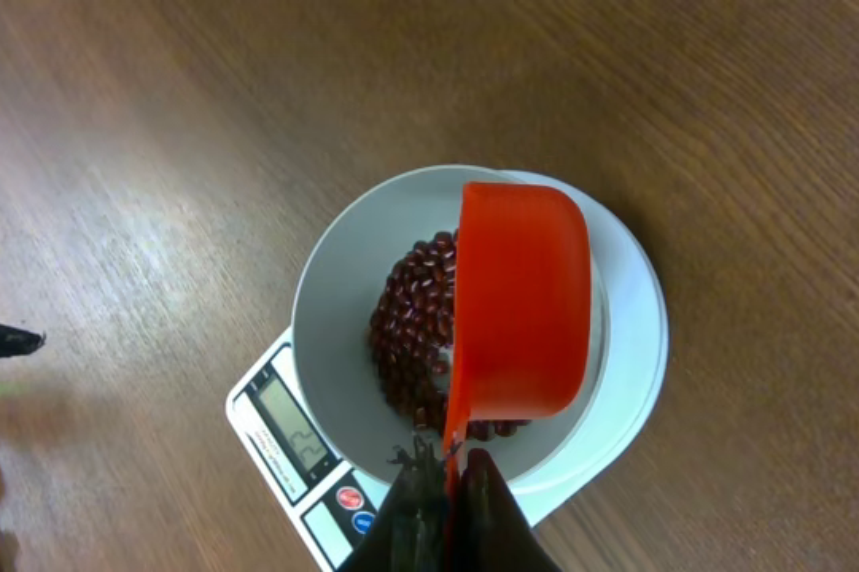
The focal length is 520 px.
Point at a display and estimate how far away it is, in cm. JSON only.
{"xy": [288, 415], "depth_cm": 27.3}
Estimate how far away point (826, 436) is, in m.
0.220
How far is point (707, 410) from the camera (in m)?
0.234
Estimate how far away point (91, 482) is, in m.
0.327
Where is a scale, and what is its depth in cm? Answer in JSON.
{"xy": [330, 498], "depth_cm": 26.0}
